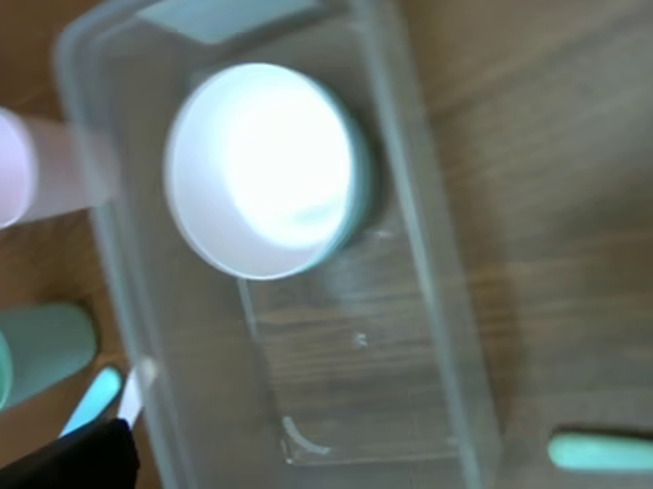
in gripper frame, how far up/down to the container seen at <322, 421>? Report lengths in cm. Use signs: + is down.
21.6
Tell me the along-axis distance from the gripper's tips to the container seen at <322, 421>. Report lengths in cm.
24.7
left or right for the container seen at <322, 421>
left
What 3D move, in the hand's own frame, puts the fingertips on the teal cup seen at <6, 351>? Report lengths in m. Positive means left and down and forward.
0.270, 0.161, 0.251
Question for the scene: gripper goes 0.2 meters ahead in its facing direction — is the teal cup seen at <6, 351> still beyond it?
Yes
